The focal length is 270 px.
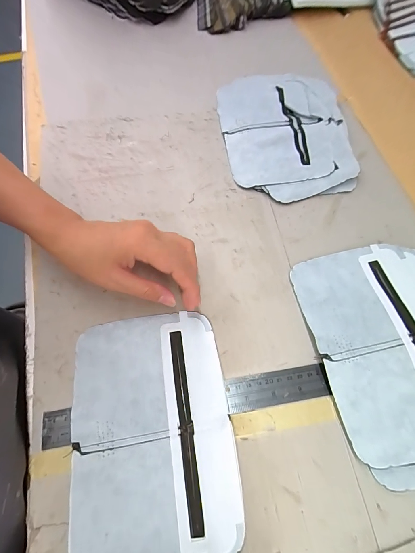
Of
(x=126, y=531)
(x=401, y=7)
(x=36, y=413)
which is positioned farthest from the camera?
(x=401, y=7)

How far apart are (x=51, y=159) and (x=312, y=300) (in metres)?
0.357

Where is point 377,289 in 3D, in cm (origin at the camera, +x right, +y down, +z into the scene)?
(17.9, 1.4, 28.8)

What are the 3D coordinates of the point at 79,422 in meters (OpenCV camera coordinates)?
(-0.110, 0.126, 0.235)

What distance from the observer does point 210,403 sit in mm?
247

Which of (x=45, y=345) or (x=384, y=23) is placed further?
(x=384, y=23)

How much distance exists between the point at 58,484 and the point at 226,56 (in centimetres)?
66.1

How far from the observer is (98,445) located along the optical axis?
0.752ft

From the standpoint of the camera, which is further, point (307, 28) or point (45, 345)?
point (307, 28)

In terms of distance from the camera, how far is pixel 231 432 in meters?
0.236

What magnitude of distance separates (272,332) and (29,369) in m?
0.233

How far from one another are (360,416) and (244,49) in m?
0.599

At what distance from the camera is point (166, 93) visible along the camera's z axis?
1.454ft

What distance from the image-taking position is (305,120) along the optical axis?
0.372m

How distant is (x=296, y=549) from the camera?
0.210m

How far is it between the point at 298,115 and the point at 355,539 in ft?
1.497

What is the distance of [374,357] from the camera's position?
10.09 inches

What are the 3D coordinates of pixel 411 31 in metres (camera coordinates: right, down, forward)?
(0.337, -0.404, 0.451)

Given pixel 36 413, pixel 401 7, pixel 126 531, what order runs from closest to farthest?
pixel 126 531
pixel 36 413
pixel 401 7

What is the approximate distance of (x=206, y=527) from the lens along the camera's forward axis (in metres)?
0.212

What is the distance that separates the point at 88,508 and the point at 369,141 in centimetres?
51.1

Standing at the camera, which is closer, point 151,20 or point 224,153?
point 224,153

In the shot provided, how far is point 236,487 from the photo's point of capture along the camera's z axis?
0.221 metres
